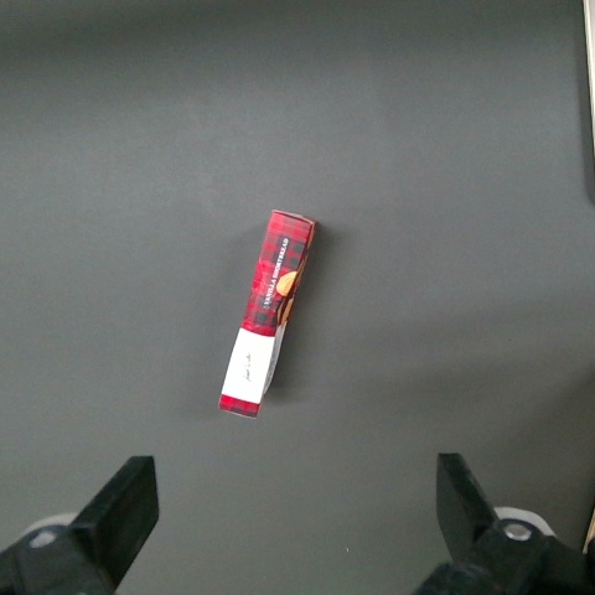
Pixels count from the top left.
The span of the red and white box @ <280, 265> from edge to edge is 42 millimetres.
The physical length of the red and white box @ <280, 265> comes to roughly 216 millimetres.
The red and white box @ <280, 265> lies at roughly 474 millimetres from the camera.
